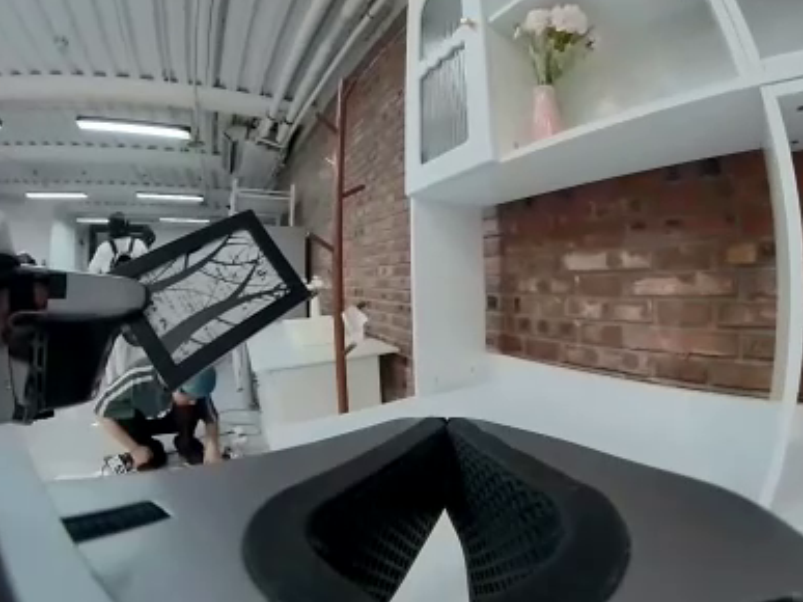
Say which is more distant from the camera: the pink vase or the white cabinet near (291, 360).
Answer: the white cabinet
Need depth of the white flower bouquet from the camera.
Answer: approximately 47.7 cm
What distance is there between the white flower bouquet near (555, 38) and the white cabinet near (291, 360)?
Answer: approximately 131.8 cm
